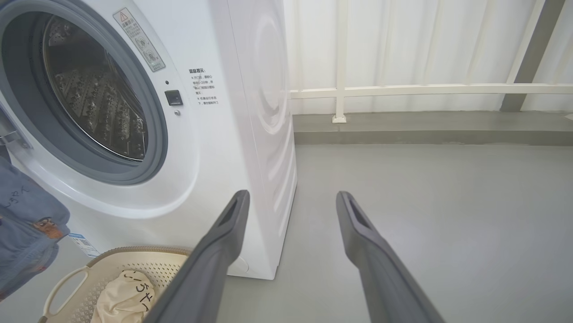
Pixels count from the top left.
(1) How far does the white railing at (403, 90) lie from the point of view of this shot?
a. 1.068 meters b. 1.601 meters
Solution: a. 1.068 meters
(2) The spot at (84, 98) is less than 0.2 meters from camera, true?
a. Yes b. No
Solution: b. No
